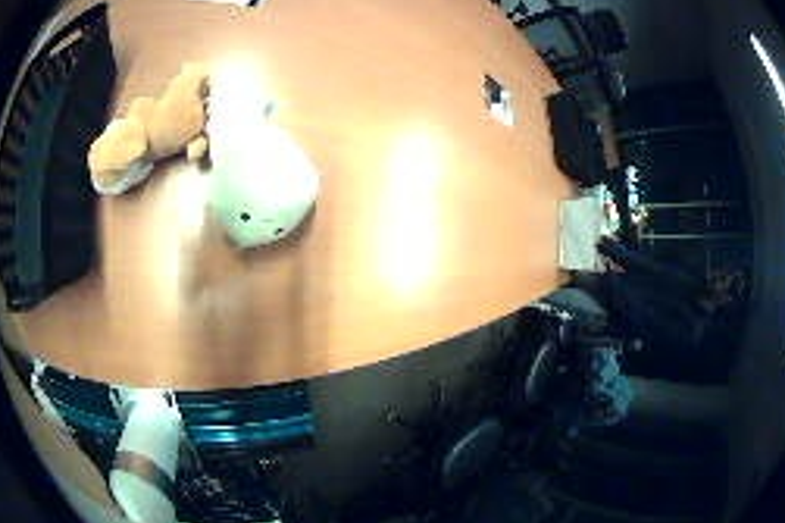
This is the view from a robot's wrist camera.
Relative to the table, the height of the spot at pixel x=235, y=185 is 10 cm.
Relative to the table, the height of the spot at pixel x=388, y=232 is 0 cm.
